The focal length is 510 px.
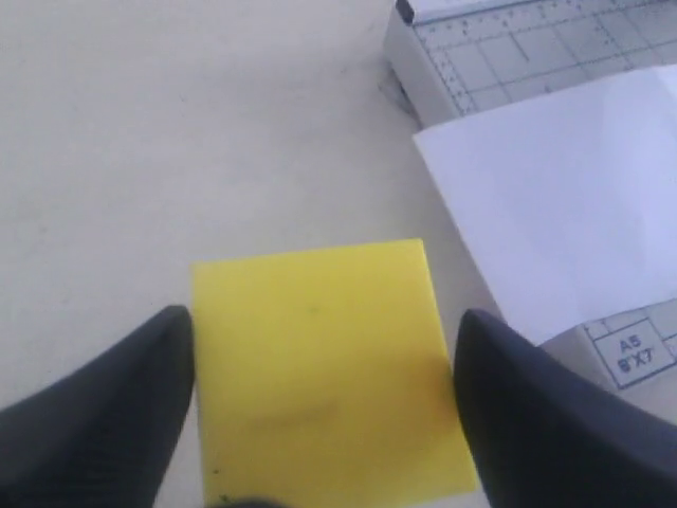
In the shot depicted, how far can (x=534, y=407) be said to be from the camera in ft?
0.284

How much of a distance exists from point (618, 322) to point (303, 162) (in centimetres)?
16.7

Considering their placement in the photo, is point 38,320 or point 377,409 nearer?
point 377,409

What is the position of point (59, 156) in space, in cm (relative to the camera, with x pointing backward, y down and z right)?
(-26.6, -3.9, -14.0)

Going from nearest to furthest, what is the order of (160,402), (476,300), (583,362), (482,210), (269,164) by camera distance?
(160,402) < (583,362) < (482,210) < (476,300) < (269,164)

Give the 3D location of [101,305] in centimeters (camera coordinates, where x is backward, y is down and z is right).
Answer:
(-23.3, 3.4, -10.4)

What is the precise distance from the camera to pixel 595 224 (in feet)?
0.757

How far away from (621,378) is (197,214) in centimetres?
20.2

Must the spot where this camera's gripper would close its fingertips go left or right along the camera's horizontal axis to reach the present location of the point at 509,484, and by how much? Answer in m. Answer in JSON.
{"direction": "right", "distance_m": 0.034}

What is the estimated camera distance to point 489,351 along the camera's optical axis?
0.345 feet

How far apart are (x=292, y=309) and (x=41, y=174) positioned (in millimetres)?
200

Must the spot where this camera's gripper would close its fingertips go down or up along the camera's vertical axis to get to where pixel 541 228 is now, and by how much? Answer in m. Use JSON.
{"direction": "up", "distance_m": 0.030}

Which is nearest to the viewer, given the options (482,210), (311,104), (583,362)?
(583,362)

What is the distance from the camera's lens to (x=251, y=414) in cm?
11.2

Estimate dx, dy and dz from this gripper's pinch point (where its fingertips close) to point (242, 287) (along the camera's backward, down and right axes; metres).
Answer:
(-0.002, -0.015, -0.021)

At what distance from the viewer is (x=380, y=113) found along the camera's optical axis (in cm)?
29.9

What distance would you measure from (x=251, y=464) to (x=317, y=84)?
0.784ft

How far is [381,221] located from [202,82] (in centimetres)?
13.3

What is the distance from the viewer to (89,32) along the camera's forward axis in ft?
1.002

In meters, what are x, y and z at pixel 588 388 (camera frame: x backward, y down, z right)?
(-0.085, 0.026, 0.043)

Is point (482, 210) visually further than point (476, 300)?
No

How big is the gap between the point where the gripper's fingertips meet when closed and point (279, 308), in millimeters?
16

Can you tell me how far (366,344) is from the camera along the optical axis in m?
0.120

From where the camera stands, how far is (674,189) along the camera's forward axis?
0.789 feet

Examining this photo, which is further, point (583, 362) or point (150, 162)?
point (150, 162)

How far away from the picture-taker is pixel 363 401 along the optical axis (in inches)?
4.54

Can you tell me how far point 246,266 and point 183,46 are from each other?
22.8 centimetres
